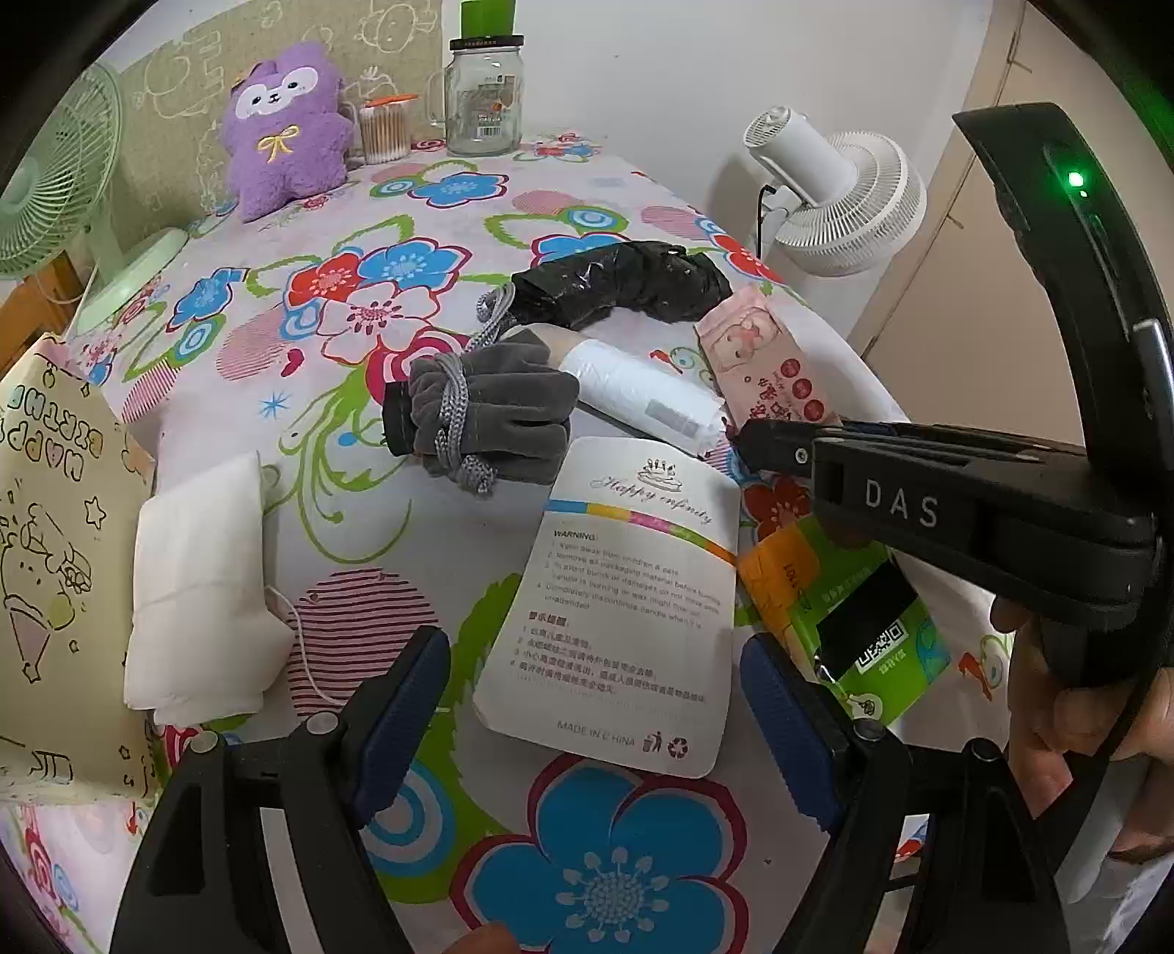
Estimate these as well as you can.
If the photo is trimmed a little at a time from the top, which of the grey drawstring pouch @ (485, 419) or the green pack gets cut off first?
the grey drawstring pouch

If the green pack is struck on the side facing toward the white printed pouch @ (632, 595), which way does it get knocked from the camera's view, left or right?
right

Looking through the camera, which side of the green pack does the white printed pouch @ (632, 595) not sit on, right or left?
right

